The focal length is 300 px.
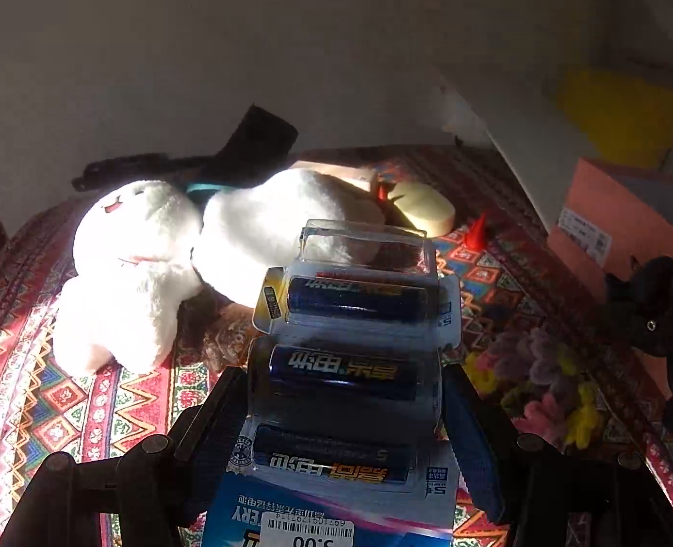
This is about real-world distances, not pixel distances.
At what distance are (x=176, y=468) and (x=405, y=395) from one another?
0.245ft

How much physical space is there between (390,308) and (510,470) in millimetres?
69

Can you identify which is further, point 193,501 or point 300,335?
point 300,335

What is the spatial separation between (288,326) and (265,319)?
0.011 meters

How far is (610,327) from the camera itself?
225 millimetres

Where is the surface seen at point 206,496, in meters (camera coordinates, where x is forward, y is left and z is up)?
(0.068, 0.039, -0.066)

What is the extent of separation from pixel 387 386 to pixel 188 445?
6.4 centimetres

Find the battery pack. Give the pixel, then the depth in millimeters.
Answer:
[347,384], 97 millimeters

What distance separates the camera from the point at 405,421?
0.096 meters

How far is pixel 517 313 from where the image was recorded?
0.259 metres

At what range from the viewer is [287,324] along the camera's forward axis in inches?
4.72

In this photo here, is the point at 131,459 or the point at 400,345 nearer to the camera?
the point at 131,459

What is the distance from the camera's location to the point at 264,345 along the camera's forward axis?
0.115 m

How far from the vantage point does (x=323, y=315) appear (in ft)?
0.380

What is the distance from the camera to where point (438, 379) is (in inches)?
3.91

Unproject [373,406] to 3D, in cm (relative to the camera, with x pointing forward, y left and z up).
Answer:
(9.8, -1.2, -4.5)

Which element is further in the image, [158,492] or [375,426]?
[375,426]

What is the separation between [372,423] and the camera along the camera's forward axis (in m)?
0.099
